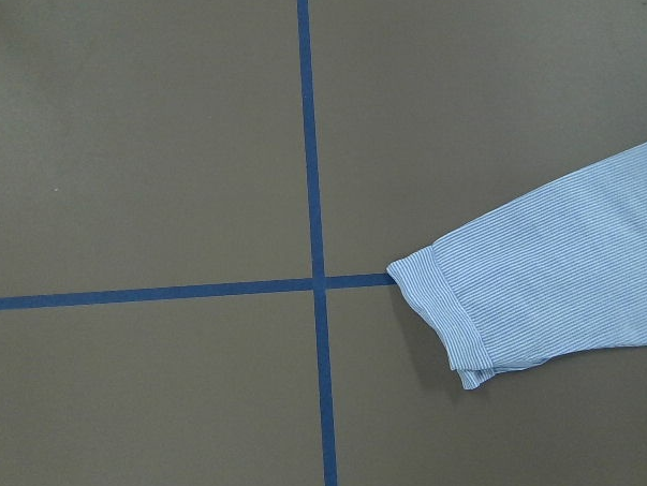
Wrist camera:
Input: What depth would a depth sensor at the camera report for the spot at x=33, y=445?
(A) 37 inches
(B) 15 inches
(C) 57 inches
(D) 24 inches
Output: (B) 15 inches
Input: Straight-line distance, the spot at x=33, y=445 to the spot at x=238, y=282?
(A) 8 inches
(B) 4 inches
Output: (A) 8 inches
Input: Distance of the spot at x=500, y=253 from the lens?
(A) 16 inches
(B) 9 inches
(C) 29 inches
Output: (A) 16 inches
